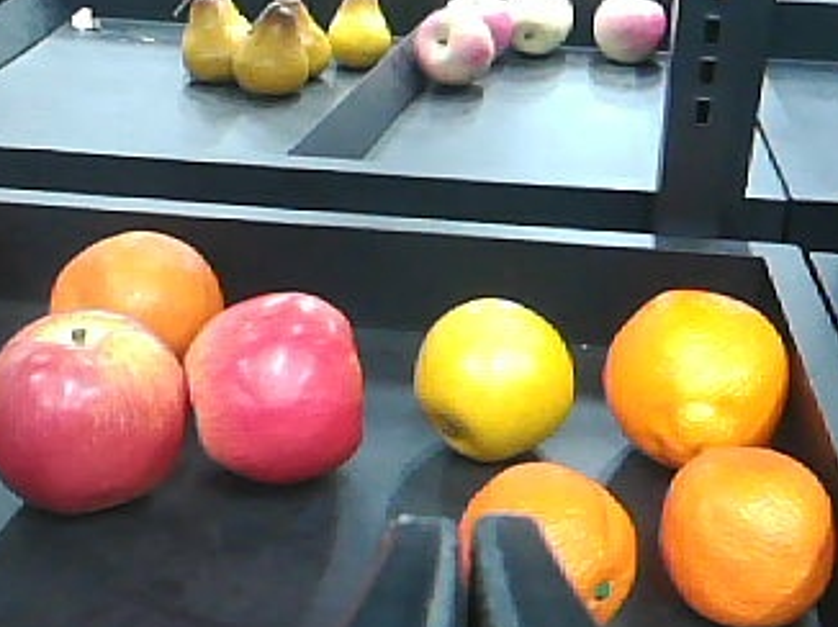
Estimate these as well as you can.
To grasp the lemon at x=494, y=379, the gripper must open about 78 millimetres.
